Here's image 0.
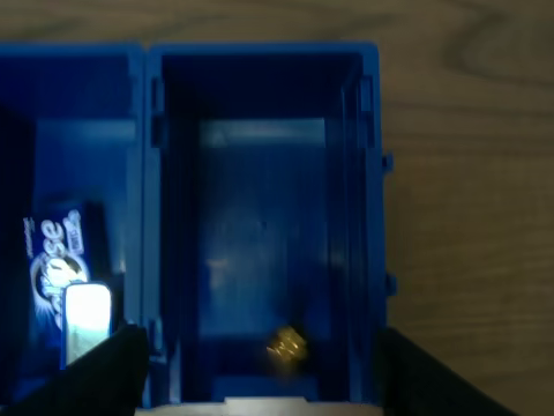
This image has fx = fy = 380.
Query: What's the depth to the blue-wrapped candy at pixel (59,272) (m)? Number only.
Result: 0.200
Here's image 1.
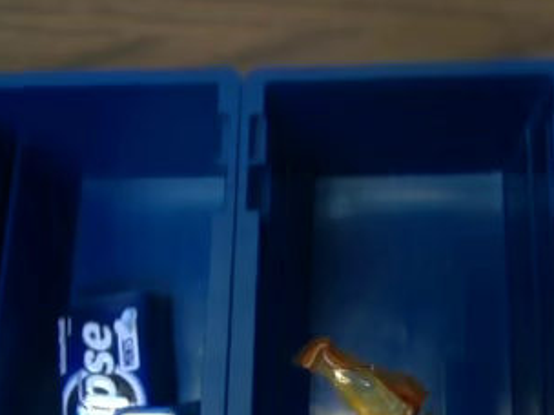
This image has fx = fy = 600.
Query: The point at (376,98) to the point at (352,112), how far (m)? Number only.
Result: 0.012
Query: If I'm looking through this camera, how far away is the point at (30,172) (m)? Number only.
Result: 0.246
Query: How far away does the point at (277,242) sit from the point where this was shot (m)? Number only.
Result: 0.198
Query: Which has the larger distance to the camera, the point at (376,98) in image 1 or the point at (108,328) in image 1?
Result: point at (108,328) in image 1
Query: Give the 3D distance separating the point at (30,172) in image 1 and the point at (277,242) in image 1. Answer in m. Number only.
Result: 0.108
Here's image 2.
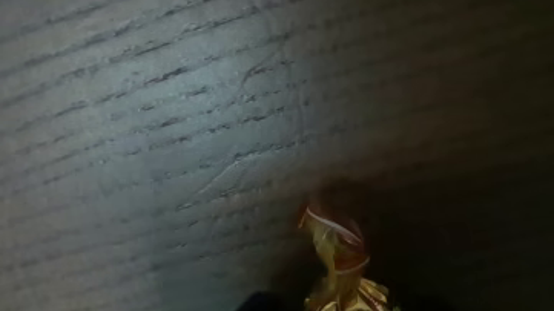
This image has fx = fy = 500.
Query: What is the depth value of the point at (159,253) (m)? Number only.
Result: 0.104
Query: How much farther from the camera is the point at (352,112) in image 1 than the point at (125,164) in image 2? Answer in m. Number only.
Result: 0.106
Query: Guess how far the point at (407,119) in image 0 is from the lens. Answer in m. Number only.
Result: 0.253
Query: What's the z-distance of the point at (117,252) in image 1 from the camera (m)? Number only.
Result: 0.268
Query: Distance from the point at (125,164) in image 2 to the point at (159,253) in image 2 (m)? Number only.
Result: 0.019
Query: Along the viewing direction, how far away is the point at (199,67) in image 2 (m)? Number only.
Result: 0.094
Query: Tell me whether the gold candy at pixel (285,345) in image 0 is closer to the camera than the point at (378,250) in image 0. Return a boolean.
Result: False
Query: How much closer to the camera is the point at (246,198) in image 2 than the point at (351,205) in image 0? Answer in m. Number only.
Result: 0.084
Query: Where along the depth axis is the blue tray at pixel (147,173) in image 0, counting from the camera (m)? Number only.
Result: 0.158
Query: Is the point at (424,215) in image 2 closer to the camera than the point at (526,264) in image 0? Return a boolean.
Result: True
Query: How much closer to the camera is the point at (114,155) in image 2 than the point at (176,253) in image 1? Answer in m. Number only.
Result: 0.164
